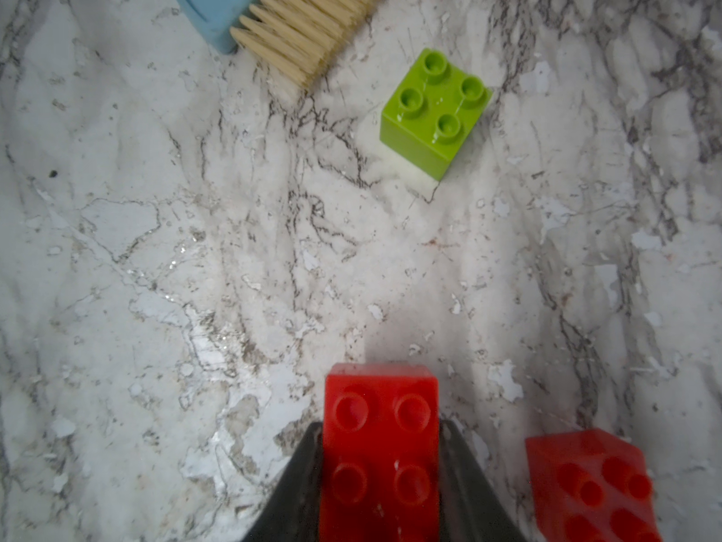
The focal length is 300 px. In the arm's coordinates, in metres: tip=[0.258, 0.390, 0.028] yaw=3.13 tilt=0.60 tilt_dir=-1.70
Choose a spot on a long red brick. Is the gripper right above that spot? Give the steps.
Long red brick: at (381, 422)
Spot straight below the gripper: (375, 442)
Gap right in the picture ≈ 0.001 m
Gap up in the picture ≈ 0.010 m
Picture right, in the arm's axes = (cos(yaw), sin(yaw)) = (cos(3.13), sin(3.13)) = (-1.000, 0.012)
Picture up, in the arm's axes = (-sin(yaw), cos(yaw)) = (-0.012, -1.000)
Move = gap right × picture right + gap up × picture up = 0.001 × (-1.000, 0.012) + 0.010 × (-0.012, -1.000) = (-0.001, -0.010) m
New position = tip + move = (0.258, 0.390) + (-0.001, -0.010) = (0.257, 0.380) m
Length of the move = √((-0.001)² + (-0.010)²) = 0.010 m
Lined up (within 0.02 m)? 0.010 < 0.02, so yes
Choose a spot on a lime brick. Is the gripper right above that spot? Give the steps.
Lime brick: at (434, 102)
Spot straight below the gripper: (375, 442)
Gap right in the picture ≈ 0.022 m
Gap up in the picture ≈ 0.111 m
Picture right, in the arm's axes = (cos(yaw), sin(yaw)) = (cos(3.13), sin(3.13)) = (-1.000, 0.012)
Picture up, in the arm's axes = (-sin(yaw), cos(yaw)) = (-0.012, -1.000)
Move = gap right × picture right + gap up × picture up = 0.022 × (-1.000, 0.012) + 0.111 × (-0.012, -1.000) = (-0.023, -0.111) m
New position = tip + move = (0.258, 0.390) + (-0.023, -0.111) = (0.235, 0.279) m
Length of the move = √((-0.023)² + (-0.111)²) = 0.113 m
Lined up (within 0.02 m)? 0.113 ≥ 0.02, so no
